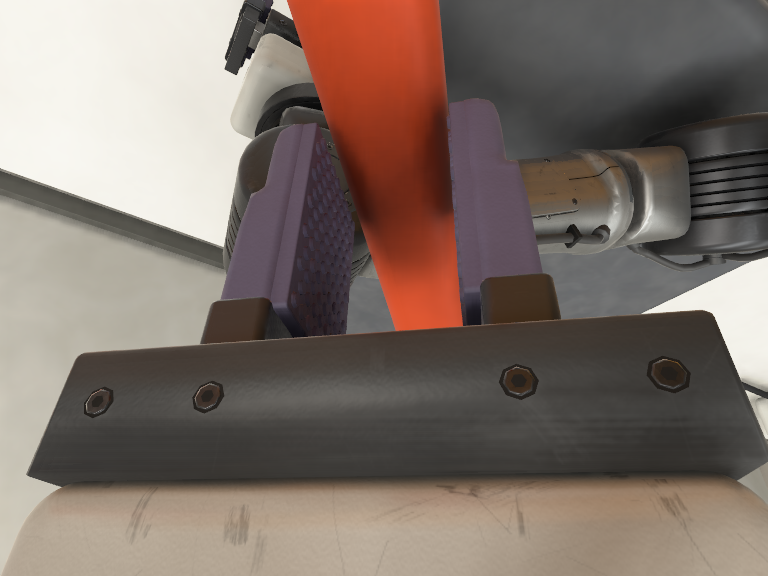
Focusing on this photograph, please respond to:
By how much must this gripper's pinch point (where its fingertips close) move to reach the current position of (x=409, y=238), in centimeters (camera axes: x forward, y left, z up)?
(1.5, -0.5, -1.6)

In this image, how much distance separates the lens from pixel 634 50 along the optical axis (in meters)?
0.360

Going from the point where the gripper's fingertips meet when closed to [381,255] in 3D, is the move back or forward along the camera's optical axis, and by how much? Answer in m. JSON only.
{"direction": "forward", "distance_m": 0.024}

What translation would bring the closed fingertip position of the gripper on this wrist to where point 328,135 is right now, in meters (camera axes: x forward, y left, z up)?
(0.105, 0.029, 0.043)

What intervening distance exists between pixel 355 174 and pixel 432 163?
0.020m

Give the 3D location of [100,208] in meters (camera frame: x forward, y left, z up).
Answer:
(2.022, 1.178, 0.330)

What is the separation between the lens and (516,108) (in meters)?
0.404

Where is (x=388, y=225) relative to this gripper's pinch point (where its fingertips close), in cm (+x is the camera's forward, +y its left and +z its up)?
(1.1, 0.2, -1.3)

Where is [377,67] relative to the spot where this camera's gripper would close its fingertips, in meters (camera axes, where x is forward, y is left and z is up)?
(-0.029, 0.004, 0.015)

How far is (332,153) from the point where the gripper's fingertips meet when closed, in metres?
0.105

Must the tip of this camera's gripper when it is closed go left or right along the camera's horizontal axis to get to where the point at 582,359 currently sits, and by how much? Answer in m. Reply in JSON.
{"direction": "right", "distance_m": 0.023}

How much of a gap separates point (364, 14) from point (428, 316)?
10.9 cm

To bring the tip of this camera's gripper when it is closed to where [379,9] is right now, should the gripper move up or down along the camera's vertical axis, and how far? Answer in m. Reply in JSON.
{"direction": "up", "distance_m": 0.021}

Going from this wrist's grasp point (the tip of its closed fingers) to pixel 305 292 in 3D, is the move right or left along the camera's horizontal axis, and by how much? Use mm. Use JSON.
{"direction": "left", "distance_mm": 18}

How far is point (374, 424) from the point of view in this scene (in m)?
0.063

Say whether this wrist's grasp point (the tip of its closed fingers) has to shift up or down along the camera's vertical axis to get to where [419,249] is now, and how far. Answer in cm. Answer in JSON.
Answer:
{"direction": "down", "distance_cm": 1.9}

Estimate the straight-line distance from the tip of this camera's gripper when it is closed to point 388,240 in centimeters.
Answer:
2.3

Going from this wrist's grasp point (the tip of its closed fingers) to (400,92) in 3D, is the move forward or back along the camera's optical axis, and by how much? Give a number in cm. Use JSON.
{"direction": "back", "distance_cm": 2.4}

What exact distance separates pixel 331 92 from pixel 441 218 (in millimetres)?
48

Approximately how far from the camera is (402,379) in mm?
66
